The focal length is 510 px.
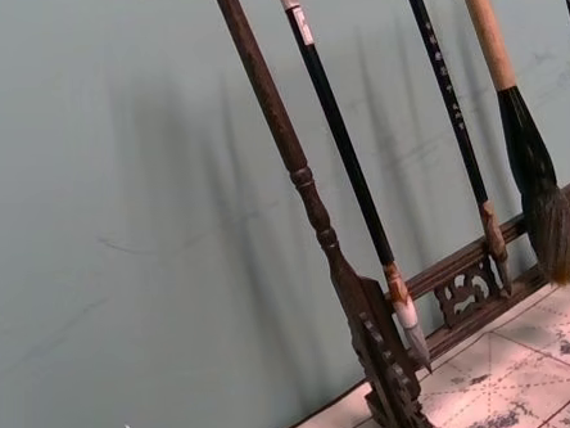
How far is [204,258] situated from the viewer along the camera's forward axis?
0.368 meters

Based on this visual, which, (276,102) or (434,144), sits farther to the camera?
(434,144)

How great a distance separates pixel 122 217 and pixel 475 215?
287 millimetres

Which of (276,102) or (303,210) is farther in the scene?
(303,210)

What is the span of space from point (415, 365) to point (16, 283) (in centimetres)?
25.4

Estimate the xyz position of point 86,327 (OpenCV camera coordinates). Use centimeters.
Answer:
(-13.6, 7.7, 35.1)

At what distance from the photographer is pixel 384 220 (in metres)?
0.408

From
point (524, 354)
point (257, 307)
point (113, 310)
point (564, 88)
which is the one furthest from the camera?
point (564, 88)

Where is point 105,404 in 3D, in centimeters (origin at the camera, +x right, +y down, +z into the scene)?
(-12.7, 13.4, 36.4)

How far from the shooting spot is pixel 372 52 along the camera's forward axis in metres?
0.380

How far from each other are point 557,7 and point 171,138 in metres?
0.347

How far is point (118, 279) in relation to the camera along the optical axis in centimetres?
35.2

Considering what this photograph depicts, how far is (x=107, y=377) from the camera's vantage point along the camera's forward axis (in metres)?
0.361

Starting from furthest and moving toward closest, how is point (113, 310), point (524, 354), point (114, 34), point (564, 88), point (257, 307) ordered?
point (564, 88) → point (257, 307) → point (113, 310) → point (114, 34) → point (524, 354)

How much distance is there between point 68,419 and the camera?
35.8cm

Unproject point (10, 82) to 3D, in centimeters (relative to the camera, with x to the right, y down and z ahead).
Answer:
(-16.8, -8.1, 31.2)

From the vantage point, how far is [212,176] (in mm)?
360

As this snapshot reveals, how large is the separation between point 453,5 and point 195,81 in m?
0.215

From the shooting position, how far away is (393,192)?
1.336 feet

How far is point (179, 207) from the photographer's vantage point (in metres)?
0.356

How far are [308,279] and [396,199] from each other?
96 millimetres

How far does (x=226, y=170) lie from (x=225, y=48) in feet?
0.277

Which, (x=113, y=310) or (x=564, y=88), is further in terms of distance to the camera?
(x=564, y=88)
